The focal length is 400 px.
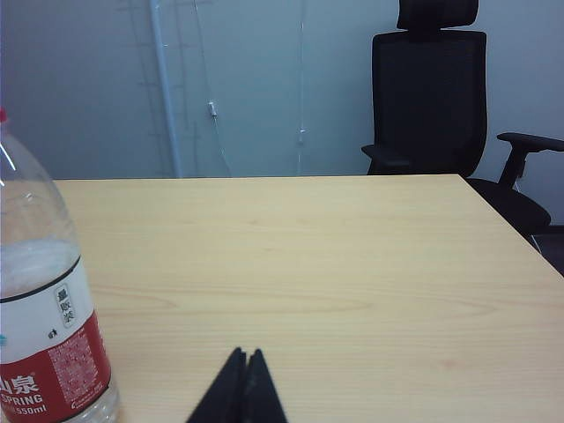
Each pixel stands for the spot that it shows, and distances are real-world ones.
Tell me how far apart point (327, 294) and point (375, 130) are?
1.16m

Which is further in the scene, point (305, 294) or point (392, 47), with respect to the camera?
point (392, 47)

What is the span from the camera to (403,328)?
1.168ft

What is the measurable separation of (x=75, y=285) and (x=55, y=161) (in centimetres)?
205.9

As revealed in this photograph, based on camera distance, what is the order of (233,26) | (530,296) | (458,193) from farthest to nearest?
(233,26) → (458,193) → (530,296)

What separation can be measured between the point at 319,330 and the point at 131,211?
14.91 inches

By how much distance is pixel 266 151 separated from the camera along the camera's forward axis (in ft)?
6.27

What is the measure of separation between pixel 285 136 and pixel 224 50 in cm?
45.6

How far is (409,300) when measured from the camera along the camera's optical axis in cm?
39.3

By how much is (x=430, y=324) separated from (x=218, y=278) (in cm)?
21.9

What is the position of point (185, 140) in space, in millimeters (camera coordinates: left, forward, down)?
(484, 1912, -332)

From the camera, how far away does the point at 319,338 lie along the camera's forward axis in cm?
34.8

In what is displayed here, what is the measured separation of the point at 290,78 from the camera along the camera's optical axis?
177.7cm

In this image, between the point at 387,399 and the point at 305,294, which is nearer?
the point at 387,399

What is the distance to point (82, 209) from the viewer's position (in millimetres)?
621

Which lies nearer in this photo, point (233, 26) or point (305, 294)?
point (305, 294)

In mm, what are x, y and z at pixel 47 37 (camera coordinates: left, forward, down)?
(1048, 1754, -755)

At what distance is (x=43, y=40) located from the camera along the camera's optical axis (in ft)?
5.78

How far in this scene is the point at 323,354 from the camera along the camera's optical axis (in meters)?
0.33

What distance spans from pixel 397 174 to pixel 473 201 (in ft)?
2.06

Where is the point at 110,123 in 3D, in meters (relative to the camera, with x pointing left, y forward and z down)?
(0.832, 1.898, -0.407)

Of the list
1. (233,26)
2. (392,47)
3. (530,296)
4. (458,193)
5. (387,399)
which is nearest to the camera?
(387,399)

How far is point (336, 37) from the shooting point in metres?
1.70
